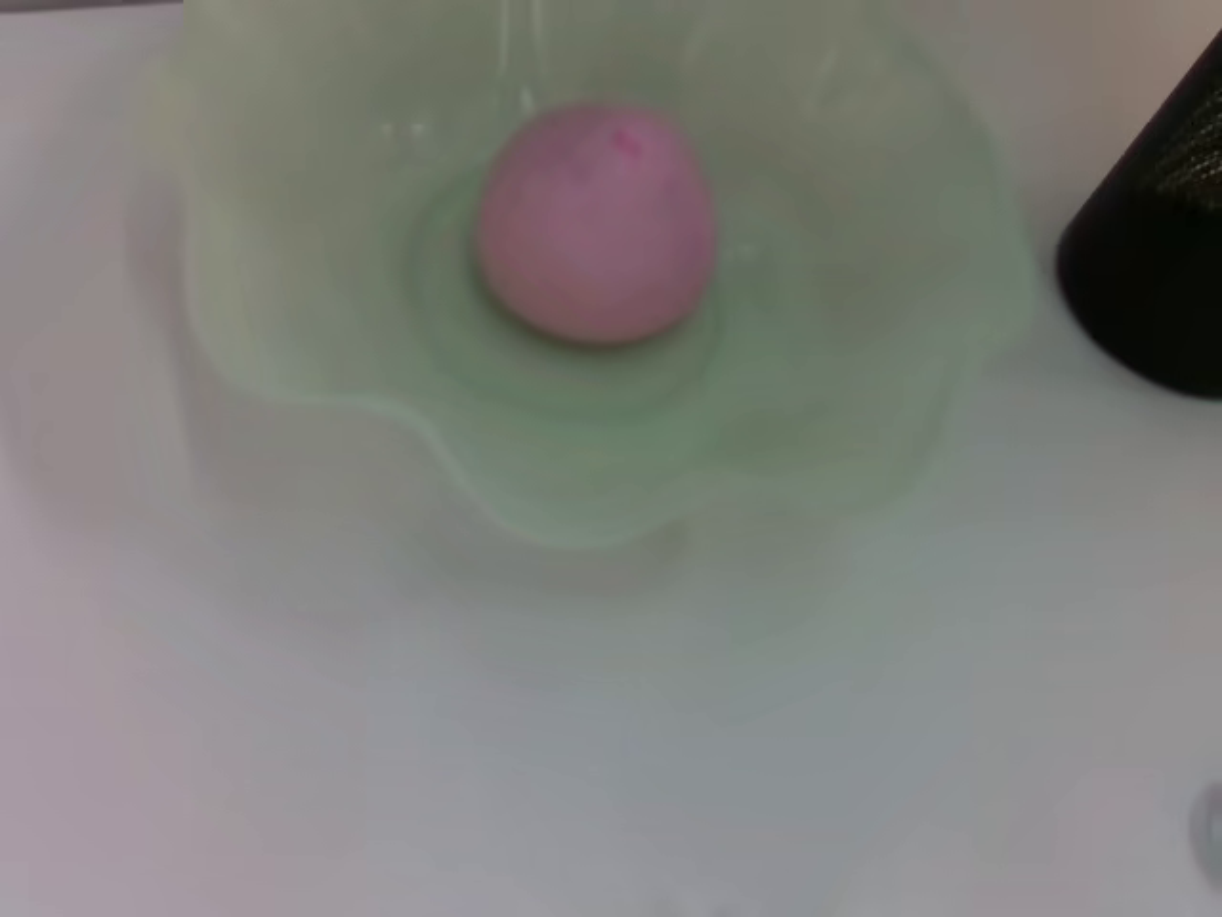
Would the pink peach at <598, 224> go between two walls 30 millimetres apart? No
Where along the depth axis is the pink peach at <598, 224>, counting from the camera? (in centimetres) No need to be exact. 29 centimetres
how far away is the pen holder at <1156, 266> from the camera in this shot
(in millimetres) 336 millimetres
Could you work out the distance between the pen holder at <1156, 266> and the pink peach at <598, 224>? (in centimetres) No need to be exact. 17 centimetres
